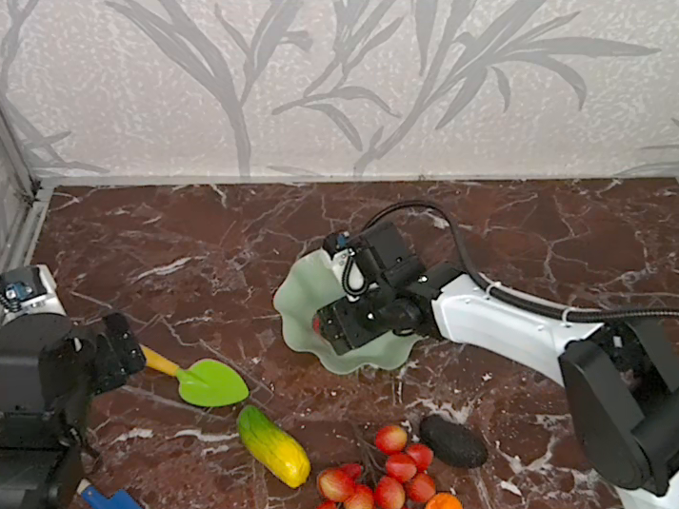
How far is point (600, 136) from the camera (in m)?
1.222
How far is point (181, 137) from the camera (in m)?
1.210
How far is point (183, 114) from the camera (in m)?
1.167
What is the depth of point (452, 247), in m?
1.150
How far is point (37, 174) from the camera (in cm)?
125.2
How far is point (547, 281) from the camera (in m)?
1.109
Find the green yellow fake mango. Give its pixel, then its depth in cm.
(275, 450), 88.2 cm
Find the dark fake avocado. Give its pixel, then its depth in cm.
(455, 443), 88.3 cm
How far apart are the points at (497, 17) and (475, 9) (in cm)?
4.0
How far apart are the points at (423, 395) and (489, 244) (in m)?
0.304
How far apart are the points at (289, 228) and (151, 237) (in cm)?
22.8
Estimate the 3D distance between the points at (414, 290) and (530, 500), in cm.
35.2
